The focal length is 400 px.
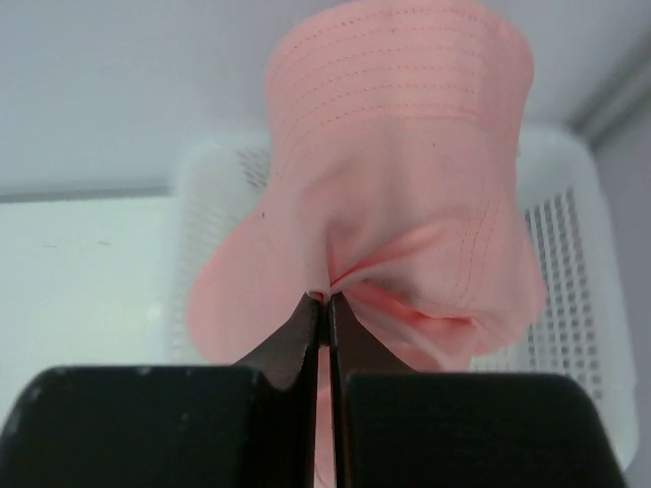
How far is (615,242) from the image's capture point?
35.4 cm

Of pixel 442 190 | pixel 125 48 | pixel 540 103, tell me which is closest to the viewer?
pixel 442 190

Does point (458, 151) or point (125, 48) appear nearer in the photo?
point (458, 151)

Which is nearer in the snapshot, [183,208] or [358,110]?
[358,110]

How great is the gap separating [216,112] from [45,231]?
0.290m

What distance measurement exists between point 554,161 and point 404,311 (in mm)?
291

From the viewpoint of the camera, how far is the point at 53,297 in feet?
1.502

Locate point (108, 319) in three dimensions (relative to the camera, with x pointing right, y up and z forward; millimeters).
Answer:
(-238, -82, 447)

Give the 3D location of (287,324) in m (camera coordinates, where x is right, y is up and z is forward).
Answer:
(-0.010, -0.021, 0.107)

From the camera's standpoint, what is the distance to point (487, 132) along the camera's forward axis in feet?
0.549

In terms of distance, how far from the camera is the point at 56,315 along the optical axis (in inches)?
17.78

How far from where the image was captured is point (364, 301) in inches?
5.87

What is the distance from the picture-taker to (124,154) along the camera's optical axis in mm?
407

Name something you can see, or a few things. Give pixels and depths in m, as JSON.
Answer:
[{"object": "pink hat", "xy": [397, 193], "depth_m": 0.160}]

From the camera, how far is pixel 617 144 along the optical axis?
35.0 centimetres

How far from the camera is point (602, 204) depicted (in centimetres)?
34.8

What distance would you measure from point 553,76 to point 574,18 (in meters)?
0.058

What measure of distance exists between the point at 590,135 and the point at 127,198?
0.498m
